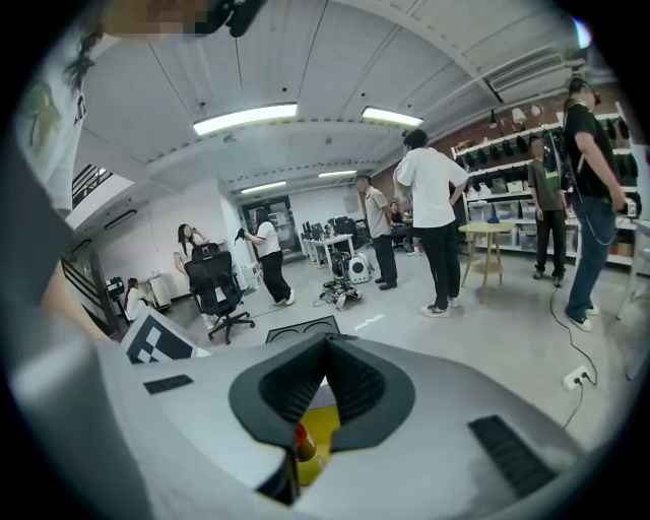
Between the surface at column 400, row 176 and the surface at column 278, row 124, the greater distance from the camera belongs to the surface at column 278, row 124.
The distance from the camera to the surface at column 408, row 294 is 1.78 metres.
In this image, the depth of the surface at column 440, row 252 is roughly 1.10 metres.
